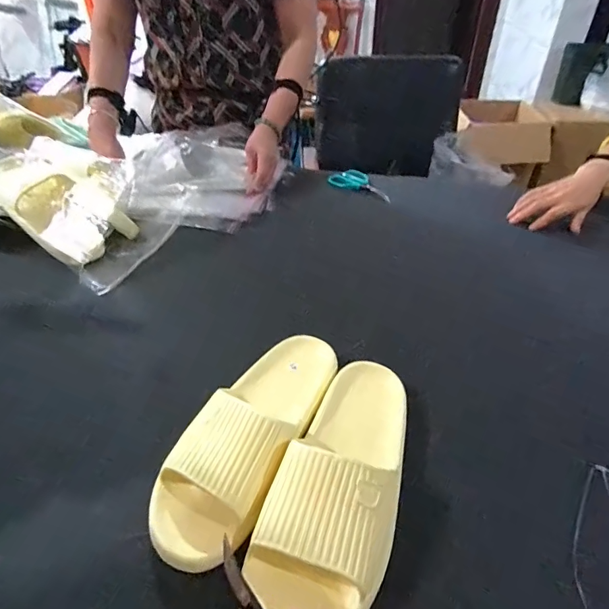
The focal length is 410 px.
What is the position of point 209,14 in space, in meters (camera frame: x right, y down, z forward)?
(-0.196, -0.596, 0.835)

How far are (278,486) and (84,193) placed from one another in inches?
22.39

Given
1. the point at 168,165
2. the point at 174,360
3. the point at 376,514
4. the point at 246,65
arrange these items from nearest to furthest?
1. the point at 376,514
2. the point at 174,360
3. the point at 168,165
4. the point at 246,65

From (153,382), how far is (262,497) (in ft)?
1.029

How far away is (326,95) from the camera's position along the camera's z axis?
1.453 m

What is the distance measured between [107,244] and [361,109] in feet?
3.591

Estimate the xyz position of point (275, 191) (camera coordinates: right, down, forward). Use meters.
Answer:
(-0.066, -0.261, 0.937)

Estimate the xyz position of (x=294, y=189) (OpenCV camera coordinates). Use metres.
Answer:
(-0.020, -0.241, 0.851)

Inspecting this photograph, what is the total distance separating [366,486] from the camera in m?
0.321

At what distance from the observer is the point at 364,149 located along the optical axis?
1.499 m

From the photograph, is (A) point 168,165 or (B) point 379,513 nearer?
(B) point 379,513

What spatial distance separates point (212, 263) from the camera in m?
0.696

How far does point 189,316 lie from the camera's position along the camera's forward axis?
649 millimetres

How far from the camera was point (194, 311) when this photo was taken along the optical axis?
653 mm

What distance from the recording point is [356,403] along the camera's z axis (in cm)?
42.3

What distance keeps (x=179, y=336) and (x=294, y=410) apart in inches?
11.51

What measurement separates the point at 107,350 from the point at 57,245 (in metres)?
0.199

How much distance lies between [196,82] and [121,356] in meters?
0.648

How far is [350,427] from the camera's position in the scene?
40.4cm

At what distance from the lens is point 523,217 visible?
2.504 feet

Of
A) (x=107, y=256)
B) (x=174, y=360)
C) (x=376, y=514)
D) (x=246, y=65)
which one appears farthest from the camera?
(x=246, y=65)

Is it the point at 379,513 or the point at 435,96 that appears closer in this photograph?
the point at 379,513

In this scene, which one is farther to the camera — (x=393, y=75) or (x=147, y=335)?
(x=393, y=75)
